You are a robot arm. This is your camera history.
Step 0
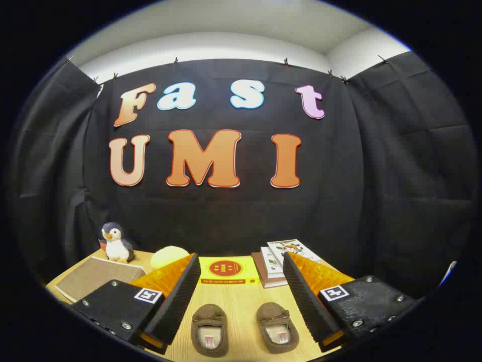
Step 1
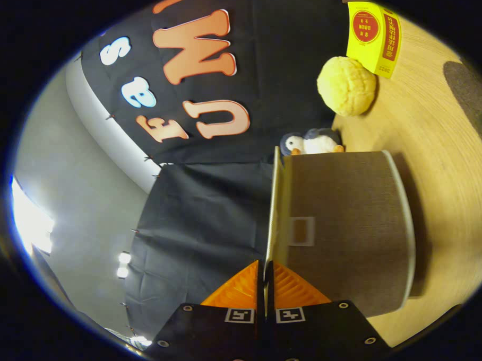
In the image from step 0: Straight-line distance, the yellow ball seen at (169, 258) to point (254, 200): 48.4 centimeters.
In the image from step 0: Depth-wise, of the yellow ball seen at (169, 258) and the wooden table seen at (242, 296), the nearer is the wooden table.
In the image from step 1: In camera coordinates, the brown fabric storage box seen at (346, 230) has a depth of 13.5 centimeters.
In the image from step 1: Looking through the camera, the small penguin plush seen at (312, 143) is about 52.1 centimeters away.
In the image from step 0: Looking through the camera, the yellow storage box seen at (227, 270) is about 53.1 centimeters away.
